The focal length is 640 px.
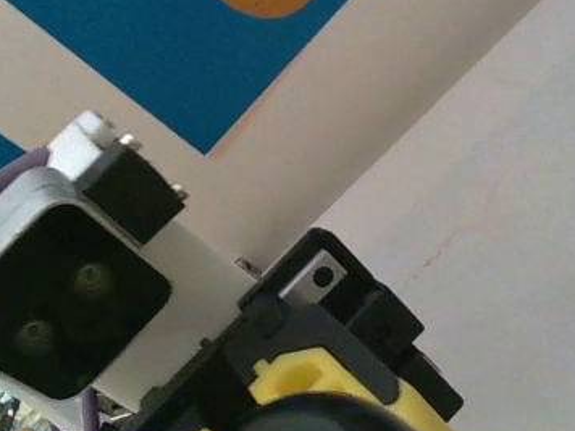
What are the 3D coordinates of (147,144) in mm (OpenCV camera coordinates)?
(-159, -81, 730)

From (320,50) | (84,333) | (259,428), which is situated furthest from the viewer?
(320,50)

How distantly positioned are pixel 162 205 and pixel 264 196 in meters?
0.625

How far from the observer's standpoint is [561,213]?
455 mm

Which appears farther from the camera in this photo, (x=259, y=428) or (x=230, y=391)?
(x=230, y=391)

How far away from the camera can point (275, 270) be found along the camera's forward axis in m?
0.180

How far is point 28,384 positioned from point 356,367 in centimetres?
7.5

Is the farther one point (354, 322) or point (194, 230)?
point (194, 230)

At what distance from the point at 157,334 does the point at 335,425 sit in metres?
0.094

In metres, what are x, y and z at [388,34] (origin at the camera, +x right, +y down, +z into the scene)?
(0.114, -0.203, 0.717)

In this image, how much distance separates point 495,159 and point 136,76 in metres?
0.387

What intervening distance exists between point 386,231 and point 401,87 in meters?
0.220

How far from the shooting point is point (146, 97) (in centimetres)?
70.6

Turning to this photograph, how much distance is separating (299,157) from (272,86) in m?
0.094

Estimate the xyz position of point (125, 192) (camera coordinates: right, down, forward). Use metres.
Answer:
(-0.038, -0.005, 0.151)

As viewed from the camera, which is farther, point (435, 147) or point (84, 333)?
point (435, 147)

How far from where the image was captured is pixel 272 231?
31.80 inches

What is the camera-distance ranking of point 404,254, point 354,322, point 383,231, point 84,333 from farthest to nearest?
point 383,231 > point 404,254 > point 354,322 > point 84,333

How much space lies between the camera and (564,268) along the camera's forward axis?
0.424 metres

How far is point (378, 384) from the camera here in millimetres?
126

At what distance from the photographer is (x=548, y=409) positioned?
37.1 cm

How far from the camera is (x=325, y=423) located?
0.086 meters

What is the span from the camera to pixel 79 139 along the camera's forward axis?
0.548ft
